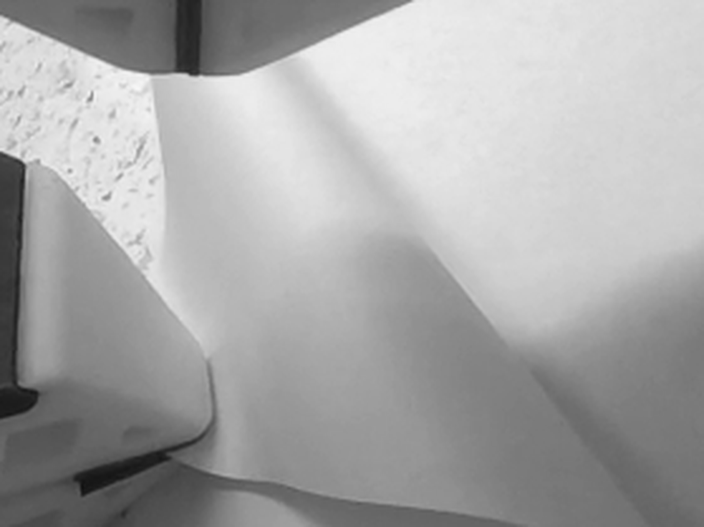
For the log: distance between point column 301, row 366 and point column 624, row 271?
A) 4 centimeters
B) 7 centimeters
A) 4 centimeters
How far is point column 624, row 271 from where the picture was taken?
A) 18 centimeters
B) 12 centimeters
B) 12 centimeters
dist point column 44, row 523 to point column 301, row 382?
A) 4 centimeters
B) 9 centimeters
A) 4 centimeters
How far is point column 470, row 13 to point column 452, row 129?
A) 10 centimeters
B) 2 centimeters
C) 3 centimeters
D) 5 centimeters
B) 2 centimeters
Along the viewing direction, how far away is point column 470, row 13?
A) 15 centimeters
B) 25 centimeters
A) 15 centimeters
